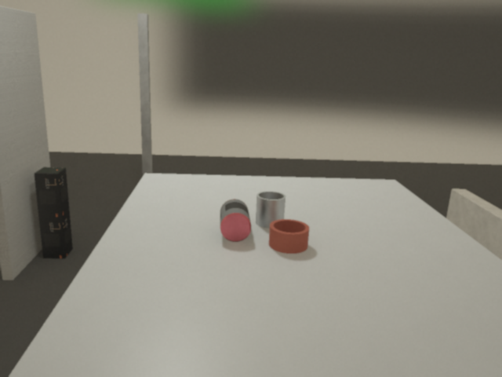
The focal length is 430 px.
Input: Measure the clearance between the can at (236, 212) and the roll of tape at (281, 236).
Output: 4.3 cm
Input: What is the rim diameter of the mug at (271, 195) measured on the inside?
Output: 6.7 cm
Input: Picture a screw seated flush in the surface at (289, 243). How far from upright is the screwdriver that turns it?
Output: 90°
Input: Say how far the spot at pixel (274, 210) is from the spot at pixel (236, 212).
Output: 13.3 cm
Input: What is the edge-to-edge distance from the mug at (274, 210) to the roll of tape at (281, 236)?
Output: 5.8 cm
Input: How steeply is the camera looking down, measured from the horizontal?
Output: 17°
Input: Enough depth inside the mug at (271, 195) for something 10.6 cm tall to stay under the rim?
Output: no
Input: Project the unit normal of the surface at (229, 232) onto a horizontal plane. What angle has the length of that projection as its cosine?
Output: 0°
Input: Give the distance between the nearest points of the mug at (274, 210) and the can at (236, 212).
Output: 2.6 cm
